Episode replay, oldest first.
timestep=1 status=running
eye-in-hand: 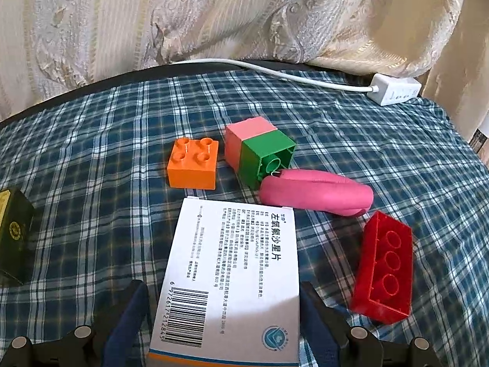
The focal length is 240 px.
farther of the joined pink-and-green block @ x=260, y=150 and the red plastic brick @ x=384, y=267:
The joined pink-and-green block.
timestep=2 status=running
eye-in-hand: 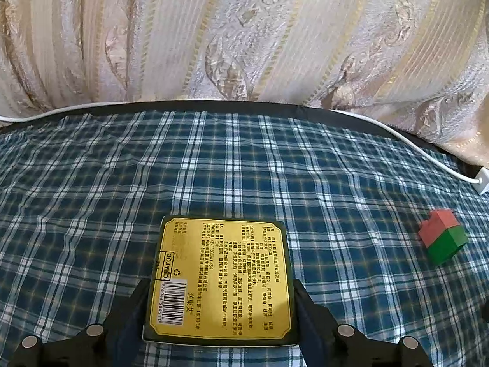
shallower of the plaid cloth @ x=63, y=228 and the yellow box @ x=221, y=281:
The yellow box.
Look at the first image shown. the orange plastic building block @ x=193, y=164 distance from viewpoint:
6 in.
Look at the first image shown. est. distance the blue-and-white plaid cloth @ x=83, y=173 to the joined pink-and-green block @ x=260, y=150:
5 in.
